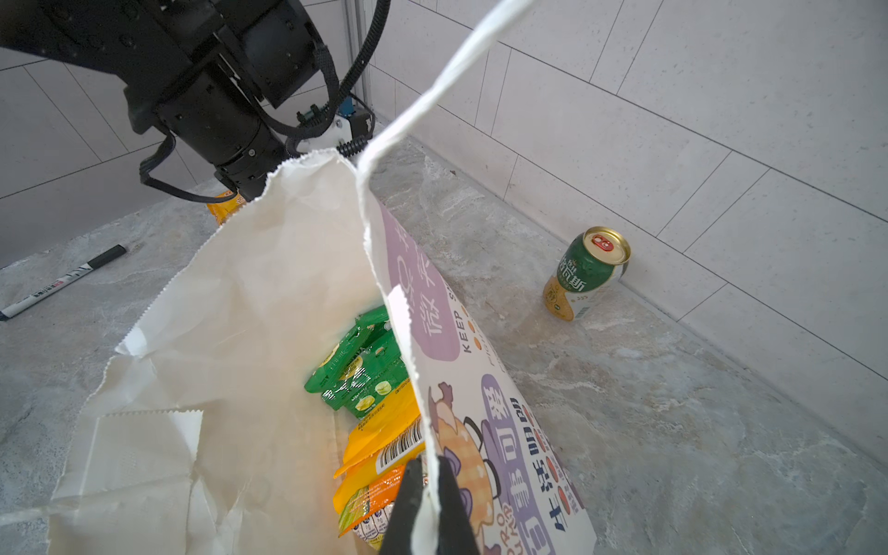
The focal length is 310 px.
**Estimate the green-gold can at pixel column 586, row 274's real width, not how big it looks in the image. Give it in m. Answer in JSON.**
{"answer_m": 0.054}

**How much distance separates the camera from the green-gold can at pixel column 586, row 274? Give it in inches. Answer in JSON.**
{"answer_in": 14.1}

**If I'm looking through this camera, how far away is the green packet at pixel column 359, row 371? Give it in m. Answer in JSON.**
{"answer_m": 0.324}

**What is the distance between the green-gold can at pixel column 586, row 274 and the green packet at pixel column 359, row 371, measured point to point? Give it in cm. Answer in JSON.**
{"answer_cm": 27.3}

